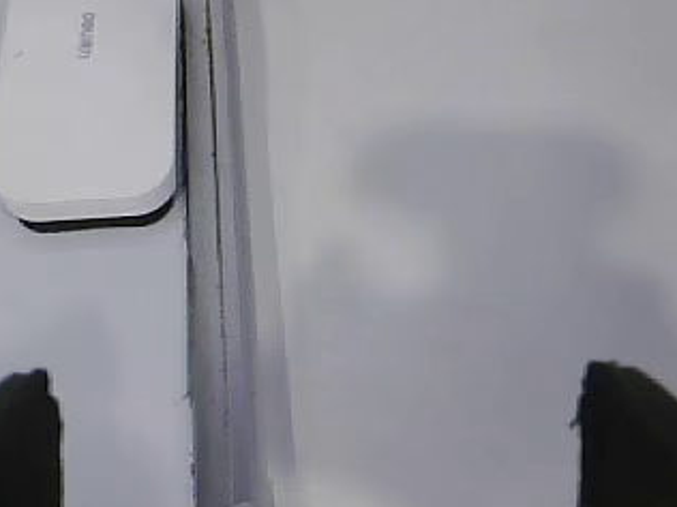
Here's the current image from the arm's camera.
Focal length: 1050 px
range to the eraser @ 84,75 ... 0.369 m
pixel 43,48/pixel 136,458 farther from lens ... Pixel 43,48
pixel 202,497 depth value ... 0.309 m
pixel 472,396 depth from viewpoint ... 0.336 m
